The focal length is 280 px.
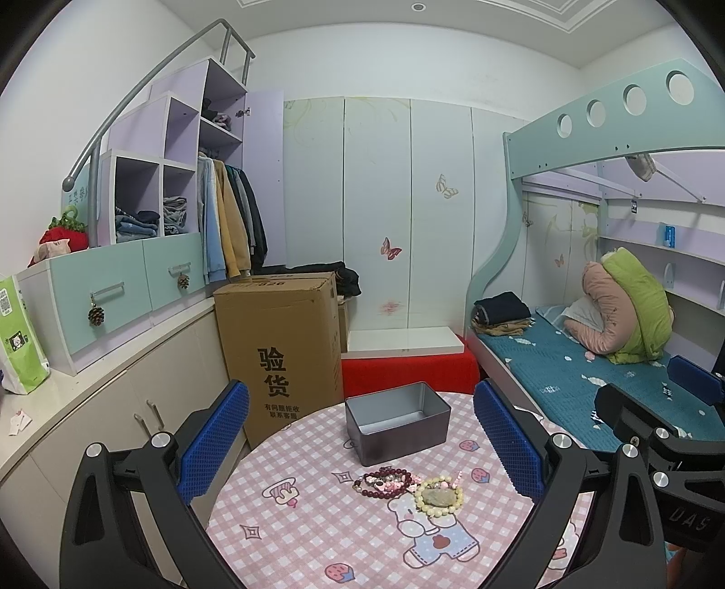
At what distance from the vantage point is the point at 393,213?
5.170ft

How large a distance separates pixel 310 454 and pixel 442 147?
168.9 cm

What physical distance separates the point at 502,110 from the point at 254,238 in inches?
69.63

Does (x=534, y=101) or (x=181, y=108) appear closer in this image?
(x=181, y=108)

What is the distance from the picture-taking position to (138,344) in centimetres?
60.8

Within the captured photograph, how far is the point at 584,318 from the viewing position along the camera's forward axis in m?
1.247

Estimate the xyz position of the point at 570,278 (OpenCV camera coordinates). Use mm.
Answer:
(1511, -187, 1643)

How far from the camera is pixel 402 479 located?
12.78 inches

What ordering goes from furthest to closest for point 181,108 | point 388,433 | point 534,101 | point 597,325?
point 534,101, point 597,325, point 181,108, point 388,433

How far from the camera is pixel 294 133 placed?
143.3cm

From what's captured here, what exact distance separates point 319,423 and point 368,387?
1031mm

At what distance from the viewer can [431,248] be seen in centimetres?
163.2

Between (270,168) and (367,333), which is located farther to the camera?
(367,333)

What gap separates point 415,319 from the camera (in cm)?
175.1

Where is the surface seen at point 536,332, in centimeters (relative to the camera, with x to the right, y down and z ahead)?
(103.6, 17.1, 145.8)

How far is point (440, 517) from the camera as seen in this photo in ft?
0.860

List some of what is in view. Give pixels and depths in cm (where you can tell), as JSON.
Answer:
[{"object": "open grey metal tin", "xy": [398, 422]}, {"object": "tall cardboard box", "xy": [281, 345], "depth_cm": 100.2}, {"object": "dark red bead bracelet", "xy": [383, 481]}, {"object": "pink checked cloth", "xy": [317, 521], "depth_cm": 26.3}, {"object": "white board", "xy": [405, 340], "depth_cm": 156.6}]

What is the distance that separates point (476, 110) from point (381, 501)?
1.974 metres
